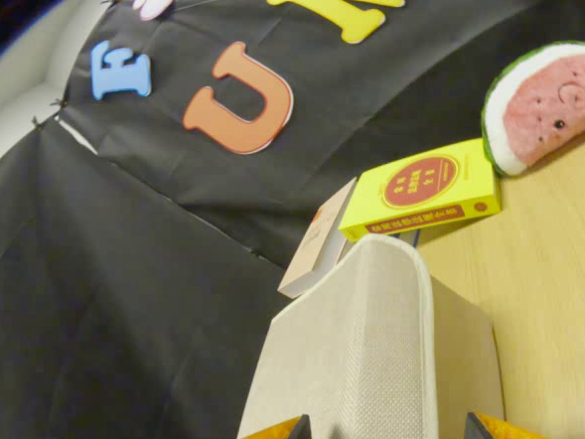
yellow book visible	True
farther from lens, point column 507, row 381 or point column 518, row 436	Point column 507, row 381
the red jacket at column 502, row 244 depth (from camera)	Not visible
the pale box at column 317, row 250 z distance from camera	58 cm
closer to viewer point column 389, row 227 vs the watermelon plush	The watermelon plush
